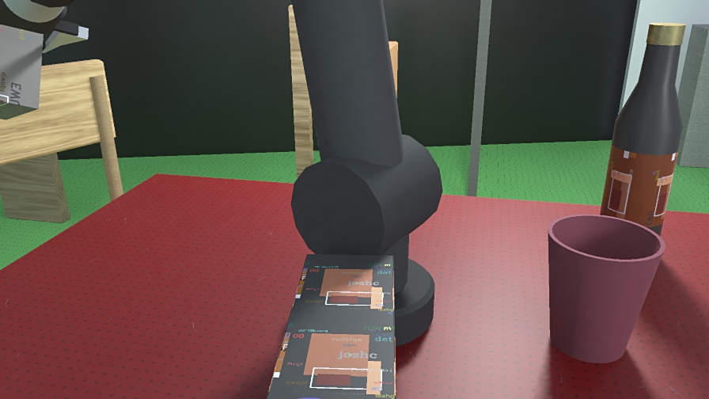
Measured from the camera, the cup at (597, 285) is 405mm away.
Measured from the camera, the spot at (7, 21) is 607mm away.
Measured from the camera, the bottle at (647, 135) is 537mm away.
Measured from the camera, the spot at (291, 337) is 318mm away.
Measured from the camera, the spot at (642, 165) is 547mm away.
